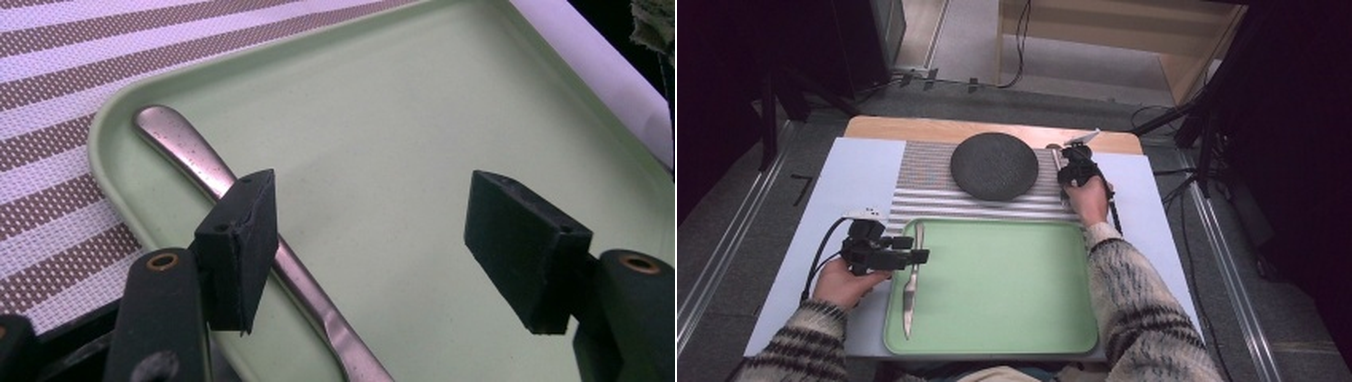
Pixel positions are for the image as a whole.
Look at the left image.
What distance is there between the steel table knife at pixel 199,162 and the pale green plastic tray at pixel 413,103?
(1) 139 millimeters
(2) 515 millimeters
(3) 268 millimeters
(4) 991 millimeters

1

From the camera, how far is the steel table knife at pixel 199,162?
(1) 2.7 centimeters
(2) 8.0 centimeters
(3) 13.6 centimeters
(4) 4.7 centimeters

3

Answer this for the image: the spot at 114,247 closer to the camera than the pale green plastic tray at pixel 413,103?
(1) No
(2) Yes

2

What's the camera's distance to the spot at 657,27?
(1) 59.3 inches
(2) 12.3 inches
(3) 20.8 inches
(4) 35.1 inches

2

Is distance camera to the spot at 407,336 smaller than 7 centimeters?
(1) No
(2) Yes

1

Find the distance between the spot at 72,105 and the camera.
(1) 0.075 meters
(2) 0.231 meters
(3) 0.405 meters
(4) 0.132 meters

4

